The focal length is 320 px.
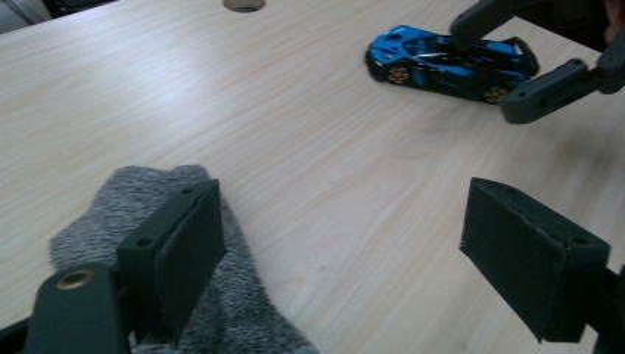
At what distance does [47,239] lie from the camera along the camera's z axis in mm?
188

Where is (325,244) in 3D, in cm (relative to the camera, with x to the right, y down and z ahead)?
(0.9, 4.2, 20.0)

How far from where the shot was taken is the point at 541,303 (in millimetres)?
67

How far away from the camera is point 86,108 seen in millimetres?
251

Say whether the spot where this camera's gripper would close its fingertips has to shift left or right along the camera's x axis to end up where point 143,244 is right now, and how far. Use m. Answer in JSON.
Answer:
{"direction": "left", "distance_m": 0.046}

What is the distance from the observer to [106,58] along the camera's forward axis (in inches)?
11.37

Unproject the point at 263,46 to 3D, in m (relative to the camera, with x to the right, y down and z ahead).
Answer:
(-0.048, -0.131, 0.321)

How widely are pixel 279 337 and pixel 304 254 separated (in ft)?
0.189

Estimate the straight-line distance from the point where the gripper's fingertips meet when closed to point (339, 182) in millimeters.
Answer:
117

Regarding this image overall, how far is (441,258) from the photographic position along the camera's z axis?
0.658ft

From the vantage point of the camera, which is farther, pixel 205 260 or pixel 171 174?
pixel 171 174

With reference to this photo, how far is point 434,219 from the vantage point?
218 mm

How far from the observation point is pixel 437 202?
0.225 m

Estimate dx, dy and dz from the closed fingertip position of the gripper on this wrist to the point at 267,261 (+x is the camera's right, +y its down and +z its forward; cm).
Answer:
(-3.7, 4.4, 7.8)

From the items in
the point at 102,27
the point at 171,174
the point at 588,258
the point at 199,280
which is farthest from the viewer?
the point at 102,27

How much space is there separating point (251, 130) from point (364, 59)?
0.147m

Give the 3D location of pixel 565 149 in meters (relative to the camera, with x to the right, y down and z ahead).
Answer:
(0.215, -0.023, 0.268)

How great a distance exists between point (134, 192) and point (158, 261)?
5.09 inches

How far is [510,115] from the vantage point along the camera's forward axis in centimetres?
18.0

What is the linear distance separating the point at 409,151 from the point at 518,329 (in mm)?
135

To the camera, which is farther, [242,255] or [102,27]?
[102,27]

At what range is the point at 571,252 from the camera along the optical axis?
6.1 centimetres

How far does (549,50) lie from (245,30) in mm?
344

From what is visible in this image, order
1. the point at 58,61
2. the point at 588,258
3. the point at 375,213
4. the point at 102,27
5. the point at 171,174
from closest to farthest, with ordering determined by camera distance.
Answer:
1. the point at 588,258
2. the point at 171,174
3. the point at 375,213
4. the point at 58,61
5. the point at 102,27

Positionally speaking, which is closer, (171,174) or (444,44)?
(171,174)

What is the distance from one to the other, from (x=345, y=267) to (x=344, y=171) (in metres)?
0.073

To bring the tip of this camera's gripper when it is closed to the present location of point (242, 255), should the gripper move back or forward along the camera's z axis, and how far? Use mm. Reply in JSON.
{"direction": "forward", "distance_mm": 48}
